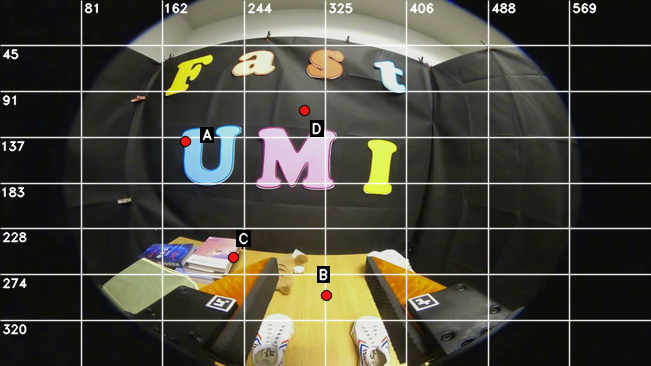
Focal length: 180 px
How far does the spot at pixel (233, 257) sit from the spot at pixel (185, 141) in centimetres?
70.5
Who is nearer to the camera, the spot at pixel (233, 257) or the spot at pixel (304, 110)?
spot at pixel (233, 257)
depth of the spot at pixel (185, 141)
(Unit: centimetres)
70.3
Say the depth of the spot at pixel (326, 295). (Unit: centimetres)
45.6
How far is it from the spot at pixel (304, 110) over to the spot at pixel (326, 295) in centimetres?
87.6
